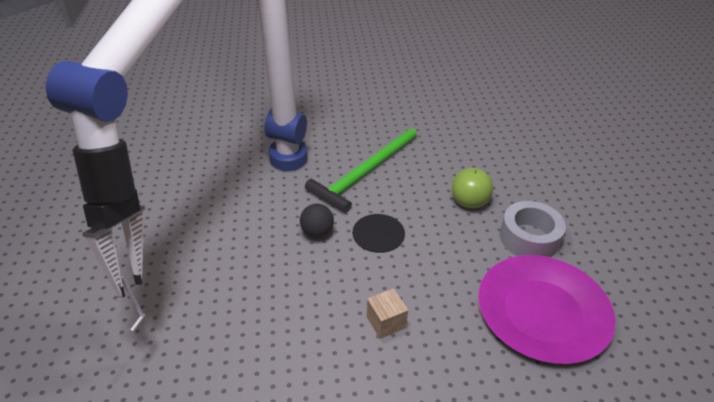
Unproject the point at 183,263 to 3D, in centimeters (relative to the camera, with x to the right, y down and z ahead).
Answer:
(-32.3, 11.7, 108.3)

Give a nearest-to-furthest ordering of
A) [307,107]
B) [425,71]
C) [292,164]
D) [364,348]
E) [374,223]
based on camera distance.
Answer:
1. [364,348]
2. [374,223]
3. [292,164]
4. [307,107]
5. [425,71]

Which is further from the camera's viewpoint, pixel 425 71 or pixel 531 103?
pixel 425 71

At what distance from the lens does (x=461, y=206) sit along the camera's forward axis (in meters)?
1.208

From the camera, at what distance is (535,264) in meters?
1.075

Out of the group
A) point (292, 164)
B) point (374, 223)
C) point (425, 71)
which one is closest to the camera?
point (374, 223)

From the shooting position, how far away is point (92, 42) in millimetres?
1709

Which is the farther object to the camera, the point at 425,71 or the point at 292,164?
the point at 425,71

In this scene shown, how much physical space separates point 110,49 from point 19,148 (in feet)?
2.455

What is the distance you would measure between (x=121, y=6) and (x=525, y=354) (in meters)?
1.666

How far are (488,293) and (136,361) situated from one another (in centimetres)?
60.0

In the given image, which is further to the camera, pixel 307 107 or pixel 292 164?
pixel 307 107

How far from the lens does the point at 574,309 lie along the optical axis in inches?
39.91

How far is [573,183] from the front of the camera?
126.9cm

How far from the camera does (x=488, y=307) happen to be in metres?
1.000

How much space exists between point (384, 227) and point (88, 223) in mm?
561

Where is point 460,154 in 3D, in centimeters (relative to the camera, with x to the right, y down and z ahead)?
(24.0, -10.8, 134.0)

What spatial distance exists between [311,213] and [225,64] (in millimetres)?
727

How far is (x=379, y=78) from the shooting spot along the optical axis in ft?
5.194

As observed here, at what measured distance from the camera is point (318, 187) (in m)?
1.209

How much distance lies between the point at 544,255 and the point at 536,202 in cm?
11.3

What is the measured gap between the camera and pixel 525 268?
1.071 metres

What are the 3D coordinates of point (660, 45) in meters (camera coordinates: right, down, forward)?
(0.913, -0.467, 1.747)
